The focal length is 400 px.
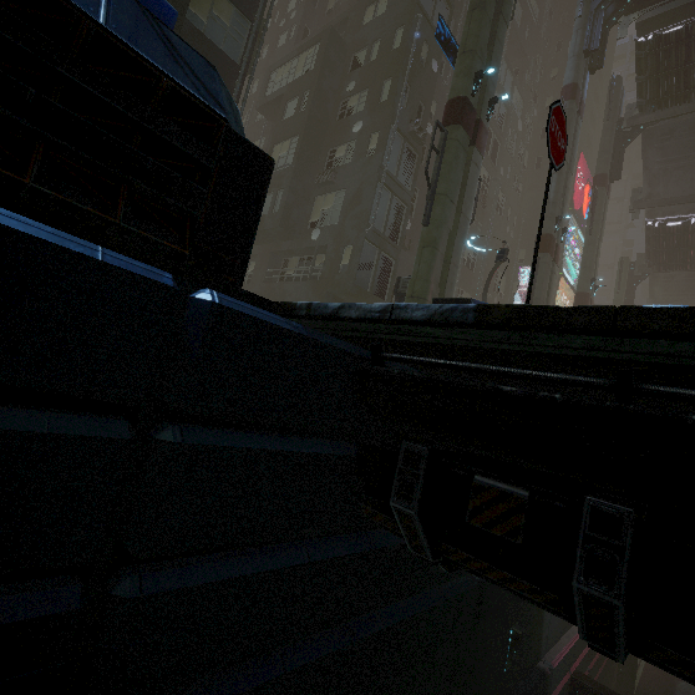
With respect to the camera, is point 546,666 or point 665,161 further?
point 665,161

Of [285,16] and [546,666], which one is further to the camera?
[285,16]

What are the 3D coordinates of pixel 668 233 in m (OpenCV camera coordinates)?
(25.83, -9.28, 33.51)

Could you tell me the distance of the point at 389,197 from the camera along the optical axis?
1985 centimetres

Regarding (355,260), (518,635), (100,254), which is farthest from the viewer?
(355,260)

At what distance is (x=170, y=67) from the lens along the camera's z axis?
2.84 m

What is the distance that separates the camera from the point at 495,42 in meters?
15.0

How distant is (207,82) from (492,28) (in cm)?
1686

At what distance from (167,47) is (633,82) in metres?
93.6

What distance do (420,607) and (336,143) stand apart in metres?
21.7

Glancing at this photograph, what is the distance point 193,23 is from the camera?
1349 centimetres

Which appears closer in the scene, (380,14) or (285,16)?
(380,14)

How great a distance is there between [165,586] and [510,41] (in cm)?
4372

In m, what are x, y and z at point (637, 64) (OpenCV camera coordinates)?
(18.84, -18.58, 26.78)

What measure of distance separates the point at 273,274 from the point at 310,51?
12966 millimetres

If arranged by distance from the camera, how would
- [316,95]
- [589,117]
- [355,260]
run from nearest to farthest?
[355,260], [316,95], [589,117]

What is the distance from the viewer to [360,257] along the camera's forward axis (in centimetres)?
1831

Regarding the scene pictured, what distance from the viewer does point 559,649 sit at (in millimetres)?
11720

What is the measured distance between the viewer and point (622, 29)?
2619 centimetres

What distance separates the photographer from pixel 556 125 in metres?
3.03

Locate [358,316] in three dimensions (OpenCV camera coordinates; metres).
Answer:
(0.07, -0.23, 2.91)

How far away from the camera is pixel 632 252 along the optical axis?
221 feet

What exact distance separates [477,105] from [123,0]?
14.8 metres
